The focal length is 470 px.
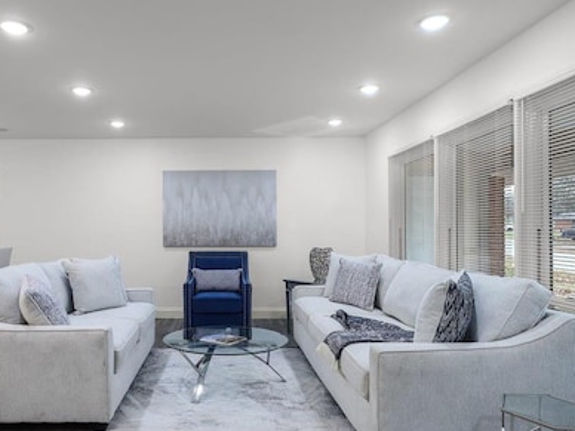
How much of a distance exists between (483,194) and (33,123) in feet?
15.2

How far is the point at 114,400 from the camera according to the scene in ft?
8.69

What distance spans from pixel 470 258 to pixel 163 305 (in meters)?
3.84

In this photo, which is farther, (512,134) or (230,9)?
(512,134)

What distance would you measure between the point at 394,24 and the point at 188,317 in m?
3.41

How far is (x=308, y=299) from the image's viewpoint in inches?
183

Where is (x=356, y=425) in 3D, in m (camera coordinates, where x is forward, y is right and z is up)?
(2.58, 0.37, -1.15)

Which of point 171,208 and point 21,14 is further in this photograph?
point 171,208

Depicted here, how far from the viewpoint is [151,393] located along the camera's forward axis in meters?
3.17

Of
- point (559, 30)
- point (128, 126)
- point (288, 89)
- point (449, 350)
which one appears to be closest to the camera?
point (449, 350)

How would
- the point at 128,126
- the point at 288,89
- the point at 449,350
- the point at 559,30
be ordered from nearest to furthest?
the point at 449,350
the point at 559,30
the point at 288,89
the point at 128,126

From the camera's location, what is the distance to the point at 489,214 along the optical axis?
145 inches

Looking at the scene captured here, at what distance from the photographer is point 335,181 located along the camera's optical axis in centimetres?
652

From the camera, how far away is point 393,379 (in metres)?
2.27

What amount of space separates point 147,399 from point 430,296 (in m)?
1.93

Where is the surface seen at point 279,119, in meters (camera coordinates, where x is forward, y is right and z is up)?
(5.39, -0.12, 1.05)

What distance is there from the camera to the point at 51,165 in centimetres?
600

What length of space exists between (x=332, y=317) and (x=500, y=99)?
1.92 m

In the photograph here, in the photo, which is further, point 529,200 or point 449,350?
point 529,200

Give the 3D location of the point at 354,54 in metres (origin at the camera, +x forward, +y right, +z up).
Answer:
(3.56, 0.45, 1.13)

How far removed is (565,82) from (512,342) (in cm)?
151

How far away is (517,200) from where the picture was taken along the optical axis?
3.24 meters

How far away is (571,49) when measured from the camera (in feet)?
9.51
